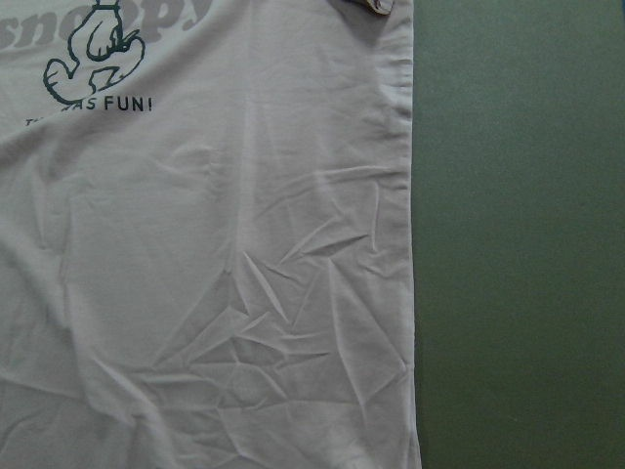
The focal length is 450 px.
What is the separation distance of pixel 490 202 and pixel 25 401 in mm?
321

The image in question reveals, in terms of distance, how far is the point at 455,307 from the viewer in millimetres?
261

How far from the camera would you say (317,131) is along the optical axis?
0.305 metres

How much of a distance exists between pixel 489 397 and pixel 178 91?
28.9 cm

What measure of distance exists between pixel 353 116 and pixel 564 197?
0.139 meters

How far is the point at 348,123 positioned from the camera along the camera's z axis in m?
0.302

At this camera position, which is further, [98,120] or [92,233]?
[98,120]

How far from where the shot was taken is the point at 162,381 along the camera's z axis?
0.920 feet

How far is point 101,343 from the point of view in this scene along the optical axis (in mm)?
293

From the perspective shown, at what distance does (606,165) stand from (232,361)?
0.827 ft

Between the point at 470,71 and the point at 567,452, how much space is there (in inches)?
9.07

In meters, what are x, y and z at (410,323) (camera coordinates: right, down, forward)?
(0.056, 0.053, 0.263)

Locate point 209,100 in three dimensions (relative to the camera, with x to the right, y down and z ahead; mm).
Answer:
(-75, -96, 326)

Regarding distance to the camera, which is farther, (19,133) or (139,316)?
(19,133)

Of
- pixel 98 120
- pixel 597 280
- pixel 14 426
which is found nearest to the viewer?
pixel 597 280

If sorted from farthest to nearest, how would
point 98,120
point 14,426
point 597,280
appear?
point 98,120 → point 14,426 → point 597,280

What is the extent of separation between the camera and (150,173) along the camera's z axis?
32.0 centimetres

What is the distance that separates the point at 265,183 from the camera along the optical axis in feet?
0.992

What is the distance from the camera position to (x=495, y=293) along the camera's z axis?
259mm

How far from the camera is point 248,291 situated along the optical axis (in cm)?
28.5

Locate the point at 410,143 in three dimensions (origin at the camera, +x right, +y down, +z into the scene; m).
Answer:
(0.062, -0.058, 0.291)

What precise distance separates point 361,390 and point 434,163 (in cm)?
14.5

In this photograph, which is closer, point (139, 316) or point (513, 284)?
point (513, 284)
